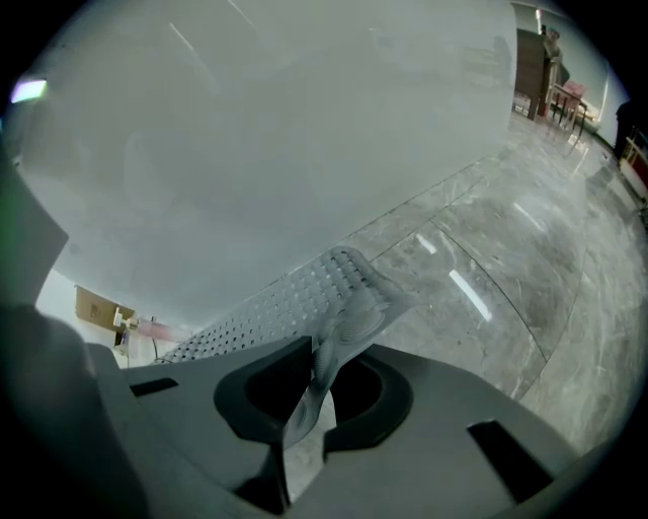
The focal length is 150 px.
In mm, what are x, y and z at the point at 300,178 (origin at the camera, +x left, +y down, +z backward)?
(37, -137, -239)

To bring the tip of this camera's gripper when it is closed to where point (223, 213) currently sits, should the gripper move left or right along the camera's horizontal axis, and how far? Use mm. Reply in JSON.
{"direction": "left", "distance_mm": 160}

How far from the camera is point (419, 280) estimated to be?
24.5cm

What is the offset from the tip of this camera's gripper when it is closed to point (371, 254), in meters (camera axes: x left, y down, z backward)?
(-0.108, -0.065, -0.200)

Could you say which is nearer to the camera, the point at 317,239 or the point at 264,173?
the point at 264,173

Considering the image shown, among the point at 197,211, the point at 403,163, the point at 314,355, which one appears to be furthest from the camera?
the point at 403,163

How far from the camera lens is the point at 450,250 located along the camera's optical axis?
24.3cm

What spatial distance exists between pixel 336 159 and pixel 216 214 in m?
0.23

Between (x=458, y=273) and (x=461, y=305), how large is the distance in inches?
2.31

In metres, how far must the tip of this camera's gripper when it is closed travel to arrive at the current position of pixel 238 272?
0.28

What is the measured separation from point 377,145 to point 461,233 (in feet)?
0.78

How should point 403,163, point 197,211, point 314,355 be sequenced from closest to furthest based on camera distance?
point 314,355 < point 197,211 < point 403,163

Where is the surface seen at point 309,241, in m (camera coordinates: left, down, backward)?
(0.028, -0.042, -0.335)

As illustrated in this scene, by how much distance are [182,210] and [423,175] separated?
498mm

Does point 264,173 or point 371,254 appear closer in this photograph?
point 264,173

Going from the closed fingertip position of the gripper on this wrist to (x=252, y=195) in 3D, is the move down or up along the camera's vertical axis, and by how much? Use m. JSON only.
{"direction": "up", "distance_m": 0.161}

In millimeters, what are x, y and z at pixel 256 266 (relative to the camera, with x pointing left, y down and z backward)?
(147, 12, -329)

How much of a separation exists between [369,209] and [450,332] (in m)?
0.28

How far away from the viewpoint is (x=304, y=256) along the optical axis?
359mm

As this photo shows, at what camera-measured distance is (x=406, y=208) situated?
0.33m

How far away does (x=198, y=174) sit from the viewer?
0.17 metres

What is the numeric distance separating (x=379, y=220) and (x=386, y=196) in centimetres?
5.8

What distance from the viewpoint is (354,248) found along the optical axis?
1.081 ft

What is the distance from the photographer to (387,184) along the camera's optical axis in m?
0.29

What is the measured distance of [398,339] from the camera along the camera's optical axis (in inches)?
8.53

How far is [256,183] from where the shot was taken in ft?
0.72

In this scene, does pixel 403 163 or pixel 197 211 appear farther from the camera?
pixel 403 163
